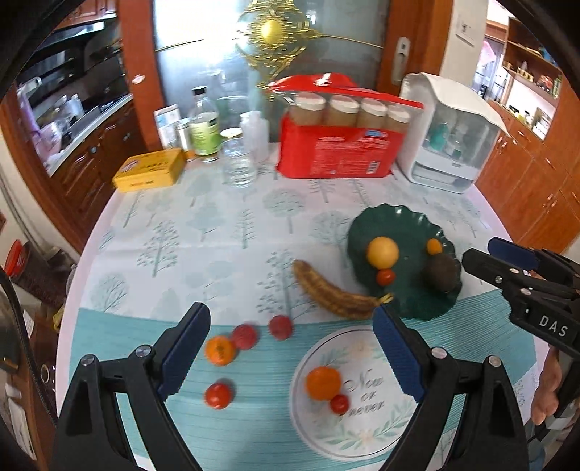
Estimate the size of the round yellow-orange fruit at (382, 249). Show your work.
Real size ~ 5.1 cm
Edges: (382, 236), (382, 269)
Apparent size = 269 - 236 = 33 px
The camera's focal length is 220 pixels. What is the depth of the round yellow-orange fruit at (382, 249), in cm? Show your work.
Distance from the camera = focal length * real size / apparent size = 220 * 5.1 / 33 = 34.0 cm
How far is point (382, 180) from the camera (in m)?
0.511
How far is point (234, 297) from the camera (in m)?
0.319
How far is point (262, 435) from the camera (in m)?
0.204
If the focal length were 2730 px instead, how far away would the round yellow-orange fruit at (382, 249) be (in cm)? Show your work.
Distance from the camera = focal length * real size / apparent size = 2730 * 5.1 / 33 = 421.9 cm
